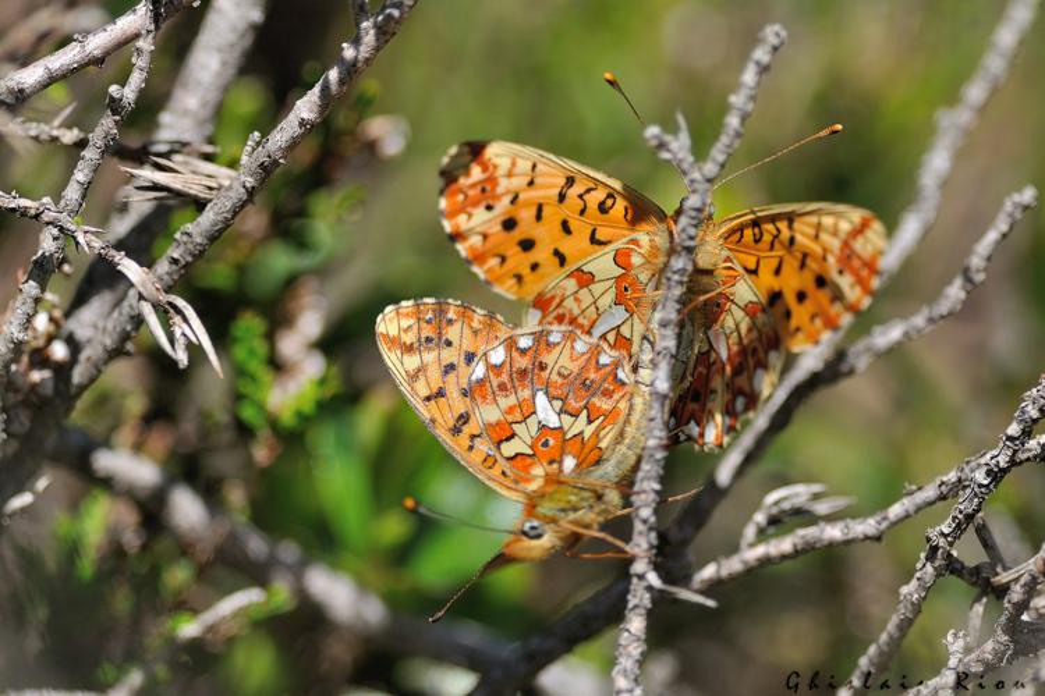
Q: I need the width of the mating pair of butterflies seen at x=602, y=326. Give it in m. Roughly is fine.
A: Best guess: 0.04 m.
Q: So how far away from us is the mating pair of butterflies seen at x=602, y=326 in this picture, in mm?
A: About 138 mm.
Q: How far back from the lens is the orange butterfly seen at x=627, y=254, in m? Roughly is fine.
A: Approximately 0.14 m.
